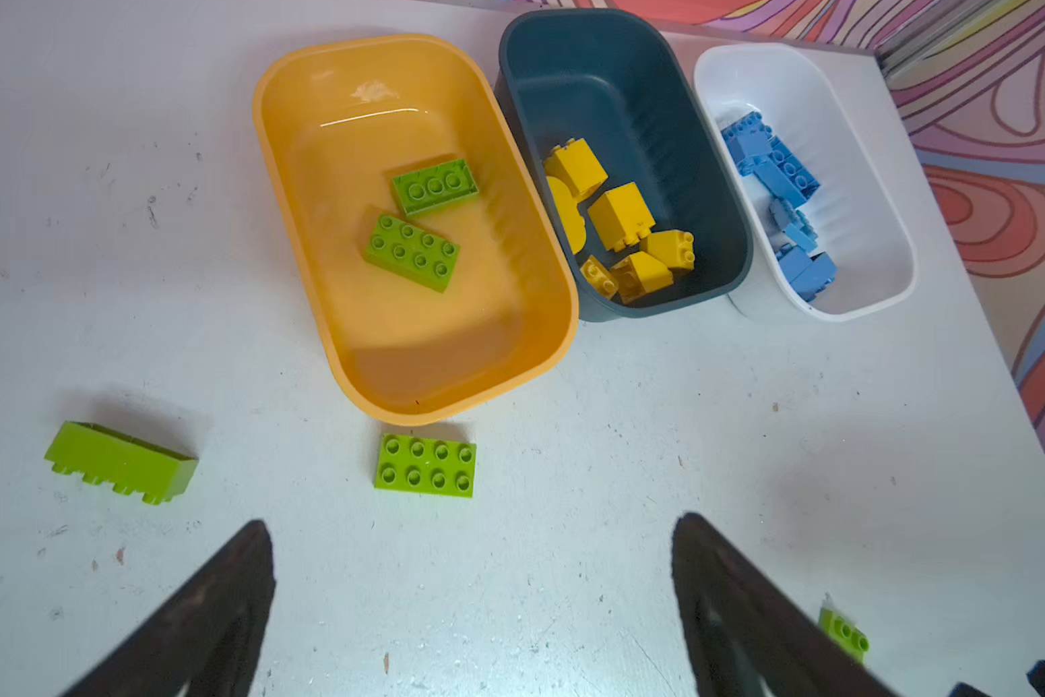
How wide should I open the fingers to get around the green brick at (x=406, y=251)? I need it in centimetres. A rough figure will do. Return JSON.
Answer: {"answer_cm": 4}
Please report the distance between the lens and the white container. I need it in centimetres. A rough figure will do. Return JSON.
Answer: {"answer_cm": 45}
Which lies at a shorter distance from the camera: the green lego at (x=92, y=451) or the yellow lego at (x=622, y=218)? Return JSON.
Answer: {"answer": "green lego"}
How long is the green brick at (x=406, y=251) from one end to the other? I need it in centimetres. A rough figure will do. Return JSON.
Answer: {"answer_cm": 6}
